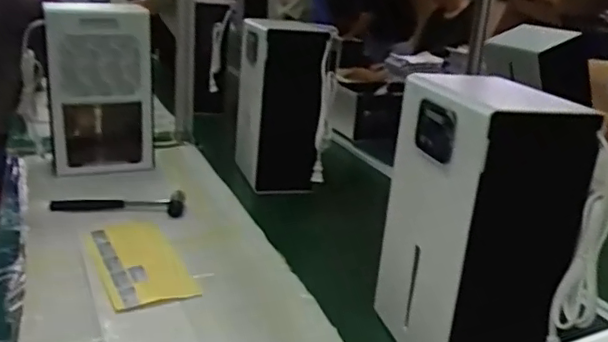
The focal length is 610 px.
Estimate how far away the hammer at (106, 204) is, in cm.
116.3
